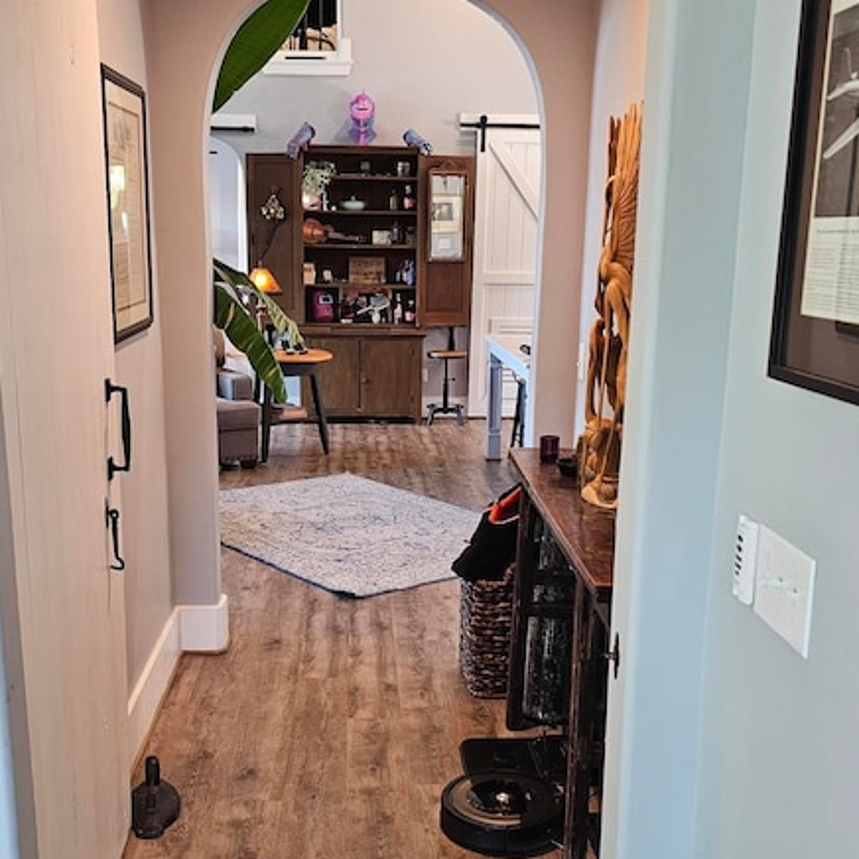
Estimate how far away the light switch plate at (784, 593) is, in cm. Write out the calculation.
Edge pixels: (762, 527), (806, 658)
Real span ≈ 16.9 cm
Span in pixels = sqrt((806 - 762)^2 + (658 - 527)^2) = 138 px
Focal length ≈ 1080 px
Depth = focal length * real span / span in pixels = 1080 * 16.9 / 138 = 132.3 cm
